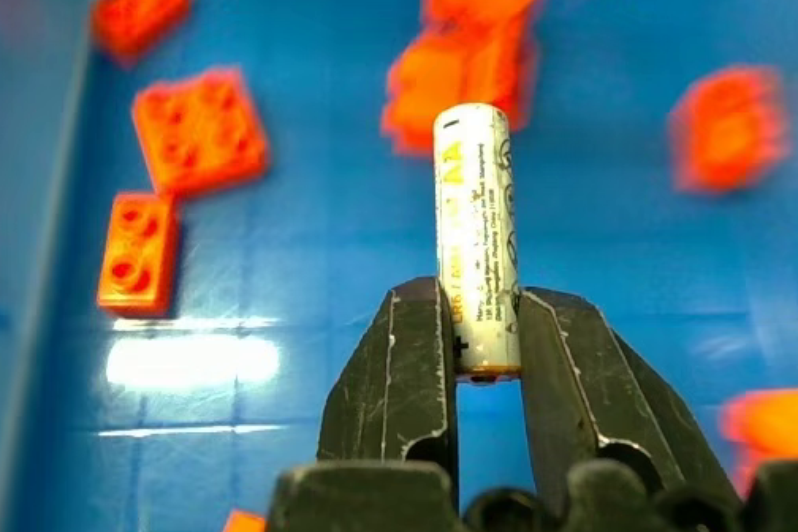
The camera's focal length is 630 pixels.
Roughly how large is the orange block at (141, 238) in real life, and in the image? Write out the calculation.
Real size ≈ 3.3 cm
Edges: (132, 314), (147, 193)
Size in the image = sqrt((147 - 132)^2 + (314 - 193)^2) = 122 px
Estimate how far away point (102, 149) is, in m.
0.179
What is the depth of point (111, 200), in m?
0.173
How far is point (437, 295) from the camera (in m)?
0.097
